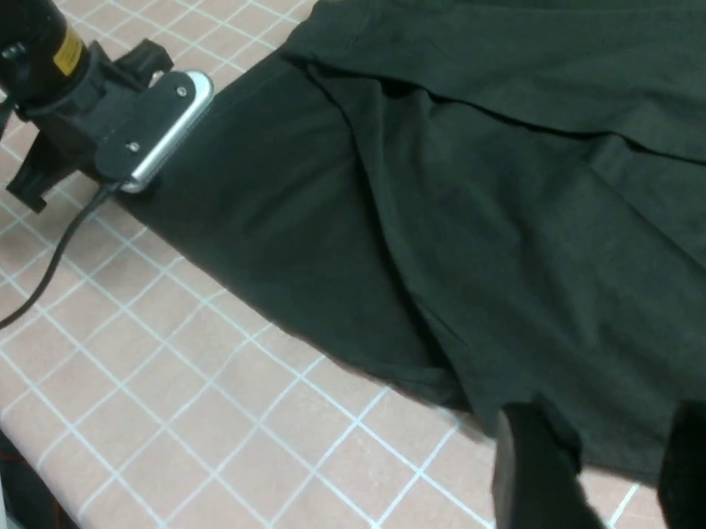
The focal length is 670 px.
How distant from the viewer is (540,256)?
0.466 metres

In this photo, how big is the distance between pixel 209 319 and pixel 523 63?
13.65 inches

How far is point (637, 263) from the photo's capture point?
45.5cm

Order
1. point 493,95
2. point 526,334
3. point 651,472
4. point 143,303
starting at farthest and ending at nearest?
point 493,95 > point 143,303 > point 526,334 > point 651,472

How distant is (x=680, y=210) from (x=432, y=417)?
235 mm

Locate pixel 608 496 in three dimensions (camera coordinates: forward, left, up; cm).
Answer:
(37.6, -14.5, -13.1)

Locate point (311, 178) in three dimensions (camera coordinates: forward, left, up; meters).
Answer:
(0.540, 0.034, 0.069)

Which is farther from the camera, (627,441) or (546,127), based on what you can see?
(546,127)

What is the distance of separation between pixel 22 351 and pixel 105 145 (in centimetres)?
17.5

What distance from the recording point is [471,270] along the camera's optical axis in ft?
1.534

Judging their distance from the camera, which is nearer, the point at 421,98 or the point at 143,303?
the point at 143,303

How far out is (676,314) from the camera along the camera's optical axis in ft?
1.412

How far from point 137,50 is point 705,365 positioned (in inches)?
16.19

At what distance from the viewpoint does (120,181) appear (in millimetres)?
411

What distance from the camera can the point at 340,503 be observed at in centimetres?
39.2

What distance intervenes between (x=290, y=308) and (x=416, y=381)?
10.7 centimetres

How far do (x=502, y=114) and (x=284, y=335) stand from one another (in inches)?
10.12

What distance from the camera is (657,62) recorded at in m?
0.554

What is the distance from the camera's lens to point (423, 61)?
59.7 cm

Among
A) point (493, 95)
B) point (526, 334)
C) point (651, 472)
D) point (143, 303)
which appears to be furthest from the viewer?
point (493, 95)

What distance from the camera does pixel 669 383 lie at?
1.326 ft

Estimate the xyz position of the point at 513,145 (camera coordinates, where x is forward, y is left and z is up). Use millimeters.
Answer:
(529, -127, 94)

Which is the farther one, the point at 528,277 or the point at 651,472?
the point at 528,277
